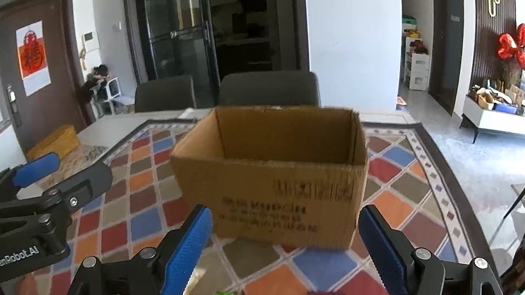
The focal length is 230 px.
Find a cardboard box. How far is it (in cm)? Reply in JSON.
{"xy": [277, 175], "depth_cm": 22.8}
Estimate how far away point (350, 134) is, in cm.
34.3
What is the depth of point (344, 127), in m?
0.340
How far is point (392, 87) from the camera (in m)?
1.354
